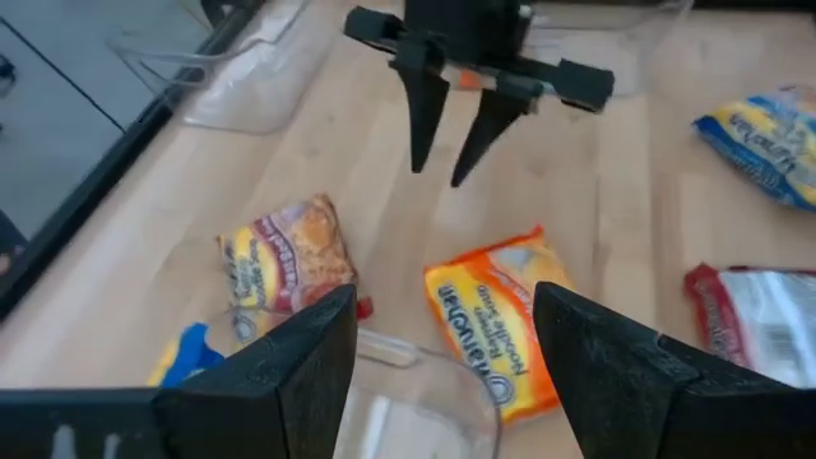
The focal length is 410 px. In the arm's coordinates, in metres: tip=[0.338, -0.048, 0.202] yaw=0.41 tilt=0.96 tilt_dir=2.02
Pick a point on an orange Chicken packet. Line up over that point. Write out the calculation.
Orange Chicken packet: at (480, 286)
Going straight down, the gripper lands at: (448, 437)
Error right in the picture ≈ 0.028 m
Error up in the picture ≈ 0.095 m
Picture right, in the arm's axes = (cos(yaw), sin(yaw)) = (cos(0.41), sin(0.41)) = (0.917, 0.399)
Picture up, in the arm's axes = (-sin(yaw), cos(yaw)) = (-0.399, 0.917)
Move = error right * picture right + error up * picture up = 0.028 * (0.917, 0.399) + 0.095 * (-0.399, 0.917) = (-0.012, 0.098) m
Target = tip + move = (0.338, -0.048) + (-0.012, 0.098) = (0.326, 0.050) m
Distance to move = sqrt((-0.012)^2 + 0.098^2) = 0.099 m
Lined up before moving (within 0.02 m)? 0.099 >= 0.02, so no
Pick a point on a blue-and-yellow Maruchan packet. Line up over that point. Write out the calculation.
Blue-and-yellow Maruchan packet: at (757, 129)
Going straight down, the gripper lands at: (448, 437)
Error right in the picture ≈ 0.286 m
Error up in the picture ≈ 0.233 m
Picture right, in the arm's axes = (cos(yaw), sin(yaw)) = (cos(0.41), sin(0.41)) = (0.917, 0.399)
Picture up, in the arm's axes = (-sin(yaw), cos(yaw)) = (-0.399, 0.917)
Move = error right * picture right + error up * picture up = 0.286 * (0.917, 0.399) + 0.233 * (-0.399, 0.917) = (0.169, 0.328) m
Target = tip + move = (0.338, -0.048) + (0.169, 0.328) = (0.507, 0.280) m
Distance to move = sqrt(0.169^2 + 0.328^2) = 0.369 m
Lined up before moving (within 0.02 m)? 0.369 >= 0.02, so no
